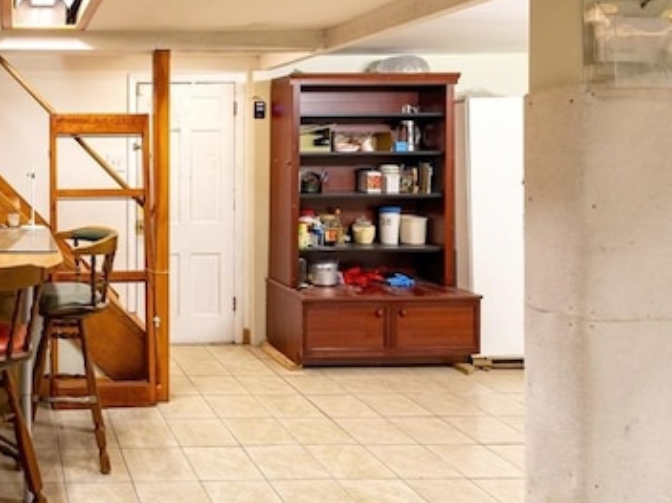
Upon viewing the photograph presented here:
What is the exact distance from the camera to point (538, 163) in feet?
8.38

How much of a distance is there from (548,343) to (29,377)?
2.17 metres

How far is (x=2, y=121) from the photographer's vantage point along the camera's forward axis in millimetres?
6056

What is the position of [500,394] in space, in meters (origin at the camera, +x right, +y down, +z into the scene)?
(1.01, 0.88, 5.36)

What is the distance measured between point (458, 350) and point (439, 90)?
185 centimetres

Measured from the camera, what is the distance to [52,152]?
456cm

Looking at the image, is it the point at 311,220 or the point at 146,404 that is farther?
the point at 311,220

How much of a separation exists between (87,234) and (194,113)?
220 cm

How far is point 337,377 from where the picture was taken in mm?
5681

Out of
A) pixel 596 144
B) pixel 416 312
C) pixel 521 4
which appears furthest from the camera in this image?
pixel 416 312

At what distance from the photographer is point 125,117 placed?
4638 millimetres

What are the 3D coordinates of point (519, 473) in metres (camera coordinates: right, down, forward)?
(0.83, 1.01, 3.98)

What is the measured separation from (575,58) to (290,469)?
2.30 metres

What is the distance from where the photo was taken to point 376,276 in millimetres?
6270

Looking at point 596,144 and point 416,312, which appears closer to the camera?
point 596,144

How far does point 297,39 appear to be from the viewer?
501 cm

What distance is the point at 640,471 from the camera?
8.02ft

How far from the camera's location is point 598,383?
2408 mm

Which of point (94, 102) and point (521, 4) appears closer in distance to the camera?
point (521, 4)

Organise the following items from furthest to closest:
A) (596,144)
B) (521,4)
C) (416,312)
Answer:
(416,312) > (521,4) > (596,144)

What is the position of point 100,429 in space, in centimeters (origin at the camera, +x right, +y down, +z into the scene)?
(-108, 82, 387)

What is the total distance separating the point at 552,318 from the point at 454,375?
339 centimetres

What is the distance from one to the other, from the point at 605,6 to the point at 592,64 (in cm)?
16
